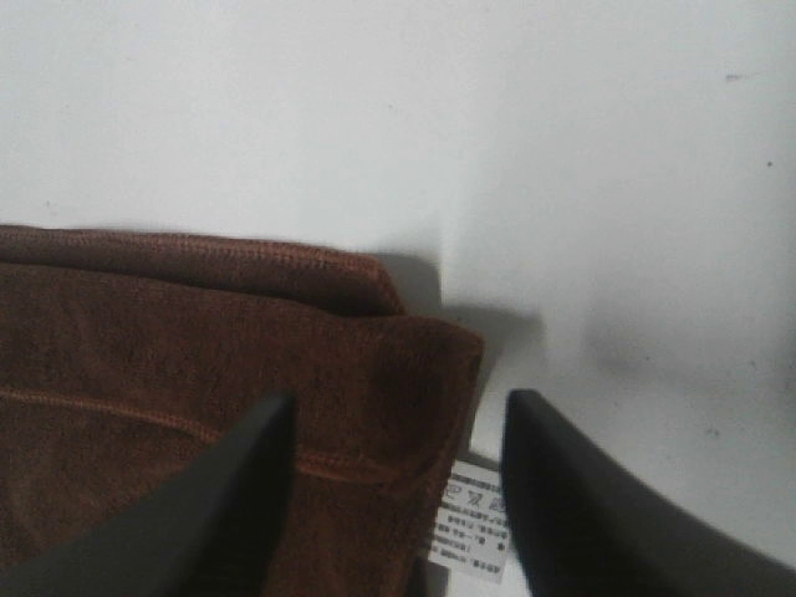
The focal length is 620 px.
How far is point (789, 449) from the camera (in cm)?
13.2
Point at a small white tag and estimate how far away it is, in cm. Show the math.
Location: (468, 540)
Opposite edges: (459, 570), (493, 473)
Size in pixels = sqrt((493 - 459)**2 + (570 - 473)**2) = 103 px
Real size ~ 2.6 cm
Distance from the camera = focal length * real size / size in pixels = 620 * 2.6 / 103 = 15.7 cm
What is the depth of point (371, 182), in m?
0.172
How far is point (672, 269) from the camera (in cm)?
14.1
